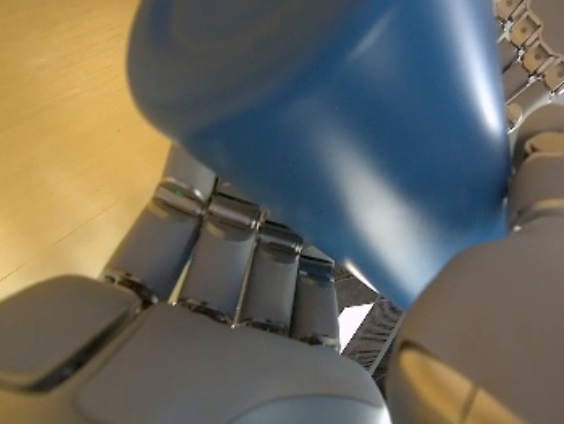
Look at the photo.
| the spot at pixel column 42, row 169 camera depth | 12.2 inches. |
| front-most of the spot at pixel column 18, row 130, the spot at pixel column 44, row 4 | The spot at pixel column 44, row 4. |
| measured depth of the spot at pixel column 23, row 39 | 7.9 inches. |
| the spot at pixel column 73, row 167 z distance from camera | 13.5 inches. |
